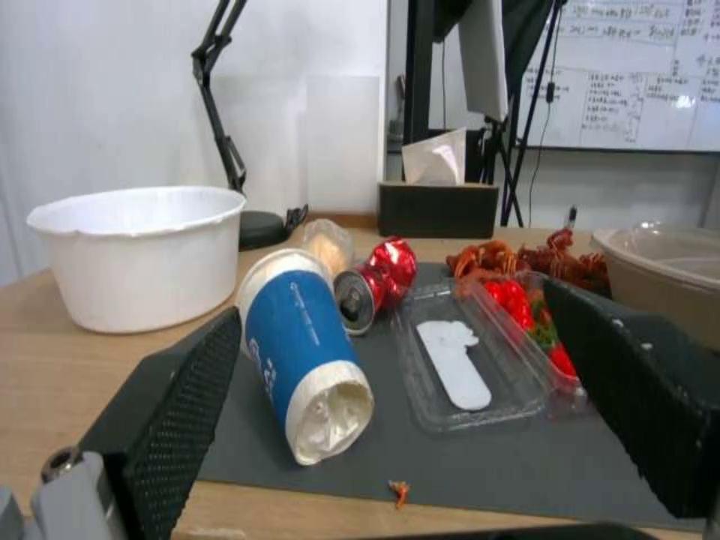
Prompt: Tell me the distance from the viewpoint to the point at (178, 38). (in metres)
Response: Its depth is about 0.777 metres.

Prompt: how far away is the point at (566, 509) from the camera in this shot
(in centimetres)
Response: That's 21.4 centimetres.

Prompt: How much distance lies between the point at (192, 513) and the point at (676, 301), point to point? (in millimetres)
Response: Looks like 455 millimetres.

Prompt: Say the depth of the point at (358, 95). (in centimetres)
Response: Close to 73.0 centimetres.

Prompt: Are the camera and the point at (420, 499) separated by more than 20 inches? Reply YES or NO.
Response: NO

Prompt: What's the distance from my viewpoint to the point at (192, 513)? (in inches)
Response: It's roughly 8.3 inches from the lens.

